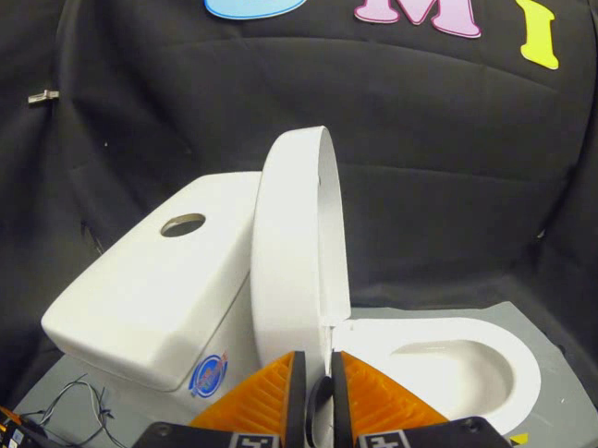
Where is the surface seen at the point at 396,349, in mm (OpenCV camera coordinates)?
(203, 305, 551)

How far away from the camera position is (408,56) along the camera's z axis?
2.089 ft

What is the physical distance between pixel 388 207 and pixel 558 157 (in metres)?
0.69

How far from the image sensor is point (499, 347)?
1.527 feet

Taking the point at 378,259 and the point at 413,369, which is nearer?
the point at 413,369

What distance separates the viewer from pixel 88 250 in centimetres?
101.9

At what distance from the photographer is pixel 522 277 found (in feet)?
3.52

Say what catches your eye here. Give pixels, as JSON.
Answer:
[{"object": "tank", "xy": [153, 295]}, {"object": "small clip", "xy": [43, 97]}, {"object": "grey floor mat", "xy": [554, 405]}, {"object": "white toilet lid", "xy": [293, 257]}]

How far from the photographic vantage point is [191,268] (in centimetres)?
25.6

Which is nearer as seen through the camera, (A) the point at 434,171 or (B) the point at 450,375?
(B) the point at 450,375

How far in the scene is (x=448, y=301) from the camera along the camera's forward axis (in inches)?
45.11

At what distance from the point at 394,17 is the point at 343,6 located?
0.457ft

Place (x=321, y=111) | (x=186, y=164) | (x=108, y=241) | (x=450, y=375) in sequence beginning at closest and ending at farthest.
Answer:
(x=450, y=375) < (x=321, y=111) < (x=186, y=164) < (x=108, y=241)

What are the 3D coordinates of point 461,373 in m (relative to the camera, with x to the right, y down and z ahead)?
(0.373, 0.404, 0.531)

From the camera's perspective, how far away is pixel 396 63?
65.4 centimetres

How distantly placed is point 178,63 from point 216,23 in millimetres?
173

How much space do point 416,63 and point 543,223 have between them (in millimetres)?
863

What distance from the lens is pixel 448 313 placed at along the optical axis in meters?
1.16
